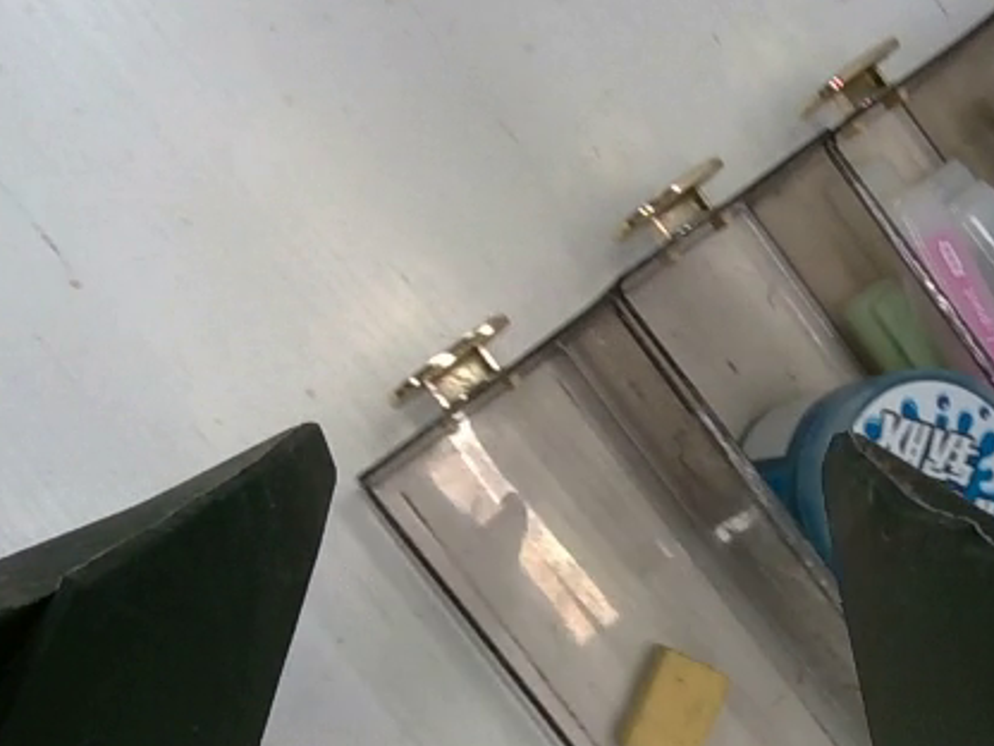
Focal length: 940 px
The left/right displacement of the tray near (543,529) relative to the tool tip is 16 millimetres left.
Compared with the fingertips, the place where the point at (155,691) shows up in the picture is lower.
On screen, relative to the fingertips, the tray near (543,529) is lower.
